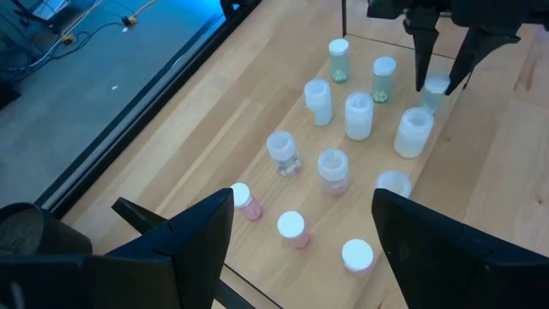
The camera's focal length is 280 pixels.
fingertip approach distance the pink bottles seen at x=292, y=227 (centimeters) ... 13.1
